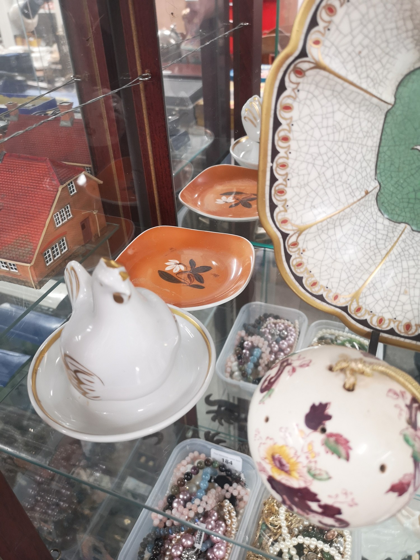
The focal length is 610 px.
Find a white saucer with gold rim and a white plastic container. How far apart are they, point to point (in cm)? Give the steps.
White saucer with gold rim: at (125, 411), depth ≈ 44.4 cm
White plastic container: at (250, 318), depth ≈ 57.5 cm
Offset across the image ≈ 11.6 cm
Depth offset = 57.5 - 44.4 = 13.1 cm
Total distance = √(offset across the image² + depth offset²) = √(11.6² + 13.1²) = 17.5 cm
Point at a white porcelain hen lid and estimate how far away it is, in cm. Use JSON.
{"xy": [116, 335], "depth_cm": 41.3}
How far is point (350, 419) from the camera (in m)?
0.341
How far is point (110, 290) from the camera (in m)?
0.401
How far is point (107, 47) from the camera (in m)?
0.526
